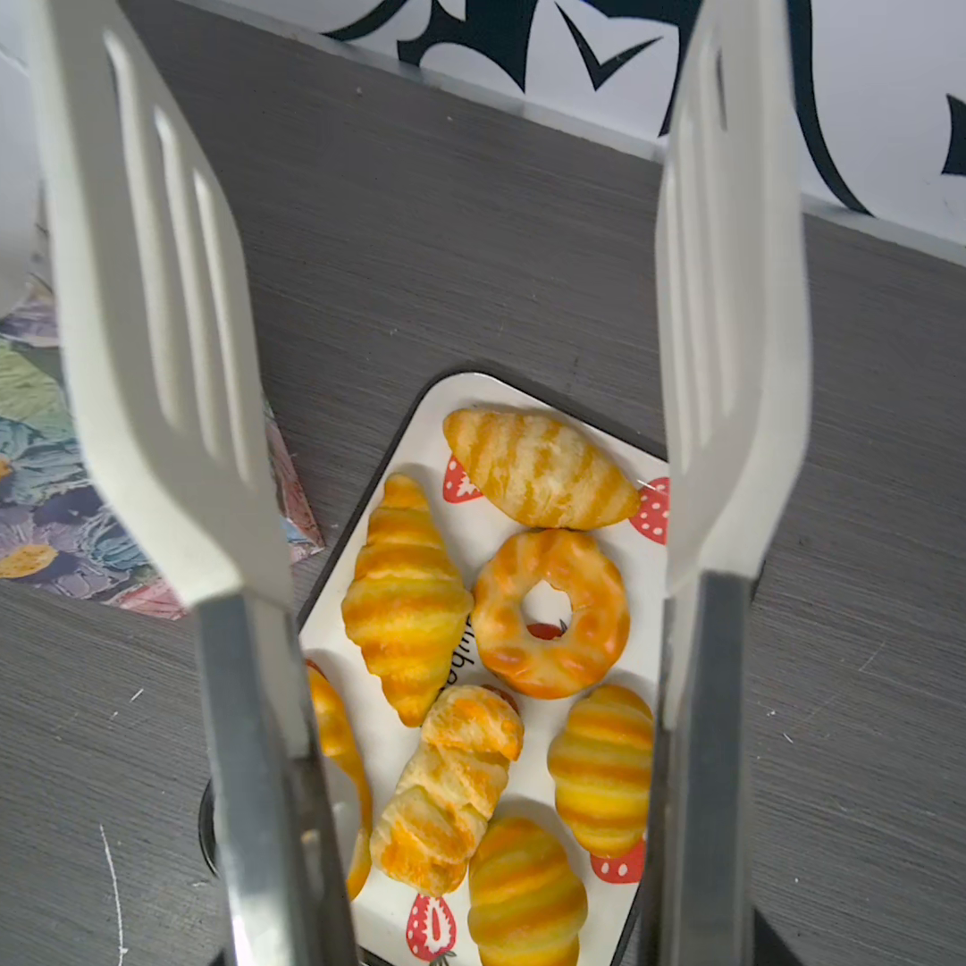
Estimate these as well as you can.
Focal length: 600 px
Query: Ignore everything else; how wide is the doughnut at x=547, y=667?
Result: 4.0 inches.
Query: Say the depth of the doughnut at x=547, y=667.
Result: 15.1 inches.
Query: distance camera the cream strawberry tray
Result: 14.5 inches.
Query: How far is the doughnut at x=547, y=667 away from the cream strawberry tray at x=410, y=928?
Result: 6.7 inches.
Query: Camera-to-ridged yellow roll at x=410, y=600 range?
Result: 14.3 inches.
